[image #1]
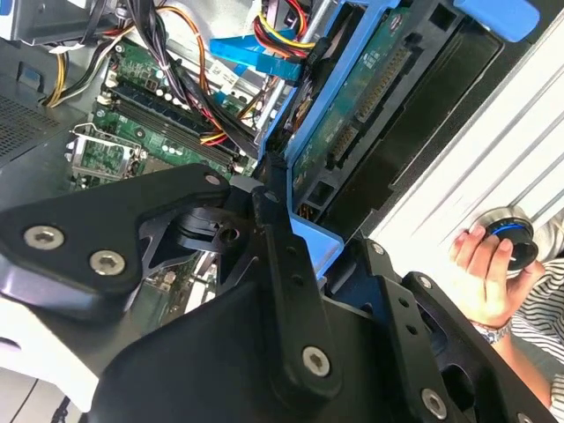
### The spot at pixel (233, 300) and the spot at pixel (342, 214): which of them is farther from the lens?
the spot at pixel (342, 214)

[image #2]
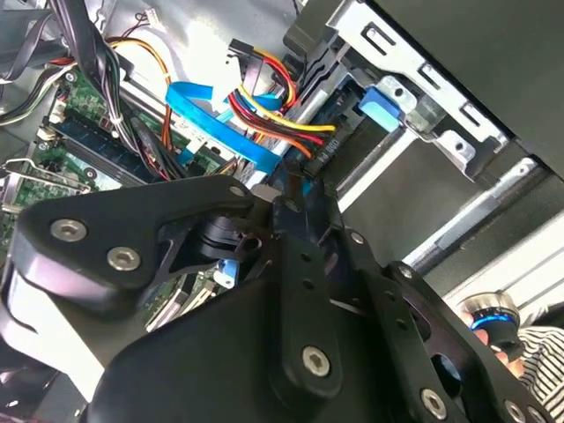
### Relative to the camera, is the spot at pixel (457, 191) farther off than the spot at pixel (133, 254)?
yes

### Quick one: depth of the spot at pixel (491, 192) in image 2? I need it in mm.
about 145 millimeters

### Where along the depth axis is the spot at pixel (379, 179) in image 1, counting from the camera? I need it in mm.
about 119 millimeters

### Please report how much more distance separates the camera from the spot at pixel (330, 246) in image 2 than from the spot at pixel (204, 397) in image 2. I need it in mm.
about 69 millimeters

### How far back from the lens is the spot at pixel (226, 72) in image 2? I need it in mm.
about 150 millimeters

